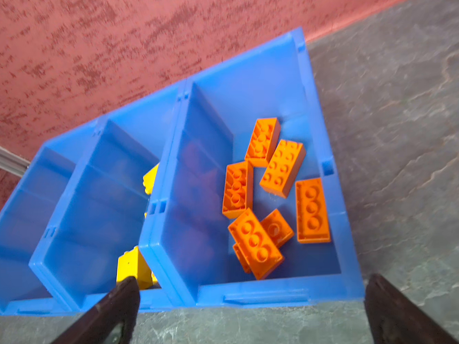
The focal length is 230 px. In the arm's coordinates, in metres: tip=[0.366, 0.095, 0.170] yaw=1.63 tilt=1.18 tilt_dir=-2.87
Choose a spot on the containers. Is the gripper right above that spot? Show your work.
Containers: at (262, 295)
Spot straight below the gripper: (325, 321)
Gap right in the picture ~ -0.036 m
Gap up in the picture ~ 0.014 m
Picture right, in the arm's axes = (cos(yaw), sin(yaw)) = (cos(1.63), sin(1.63)) = (-0.059, 0.998)
Picture up, in the arm's axes = (-sin(yaw), cos(yaw)) = (-0.998, -0.059)
Move = gap right * picture right + gap up * picture up = -0.036 * (-0.059, 0.998) + 0.014 * (-0.998, -0.059) = (-0.012, -0.037) m
Goal = tip + move = (0.366, 0.095) + (-0.012, -0.037) = (0.354, 0.058) m
Distance to move = sqrt((-0.012)**2 + (-0.037)**2) = 0.039 m
Lined up (within 0.02 m)? 0.039 >= 0.02, so no
